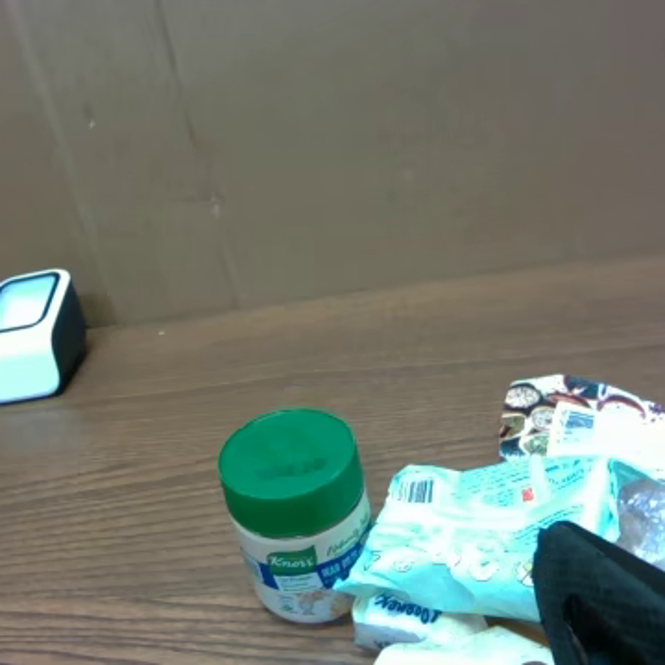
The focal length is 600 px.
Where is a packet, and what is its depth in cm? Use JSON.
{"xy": [446, 556], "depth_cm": 24.1}
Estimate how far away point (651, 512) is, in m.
0.234
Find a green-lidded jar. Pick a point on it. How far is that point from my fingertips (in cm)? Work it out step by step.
Where the fingertips would meet: at (248, 549), depth ≈ 9.5 cm
Green-lidded jar: at (289, 464), depth ≈ 27.0 cm
Forward = object depth - fingertip depth = 27.0 - 9.5 = 17.5 cm
Right of the fingertips ≈ 1.8 cm
Down from the fingertips ≈ 2.6 cm
Straight-line distance = √(forward² + right² + down²) = √(17.5² + 1.8² + 2.6²) = 17.8 cm
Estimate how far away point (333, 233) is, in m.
0.605
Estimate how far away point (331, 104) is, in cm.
54.8
